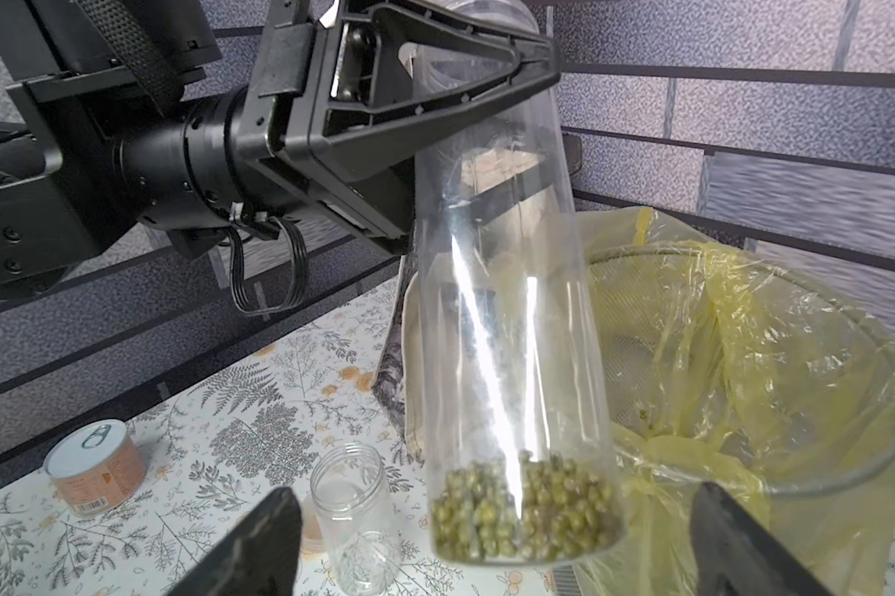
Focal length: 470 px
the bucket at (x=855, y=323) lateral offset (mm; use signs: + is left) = -248
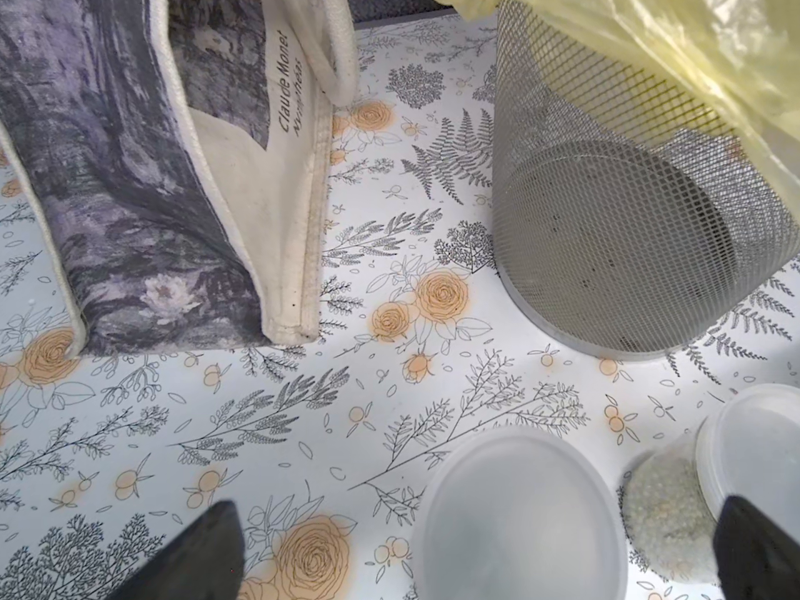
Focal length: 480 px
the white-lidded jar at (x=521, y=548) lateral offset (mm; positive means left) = -12
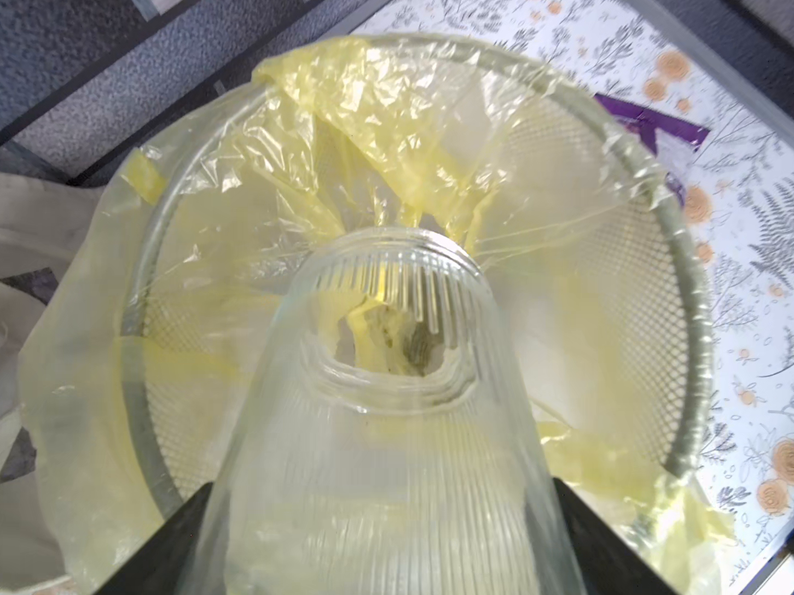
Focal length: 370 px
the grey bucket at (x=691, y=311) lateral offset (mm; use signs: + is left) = -122
